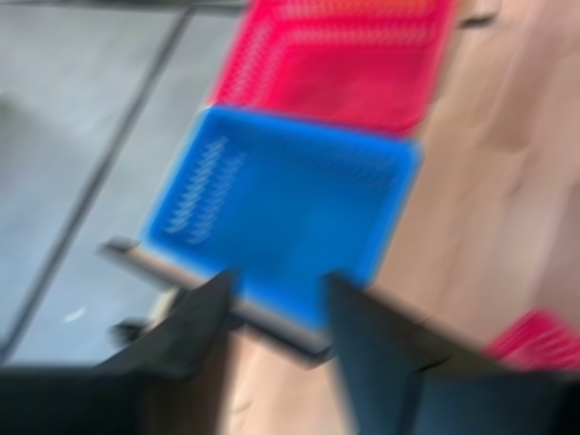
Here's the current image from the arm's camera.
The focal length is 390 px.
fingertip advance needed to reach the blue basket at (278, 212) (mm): 201
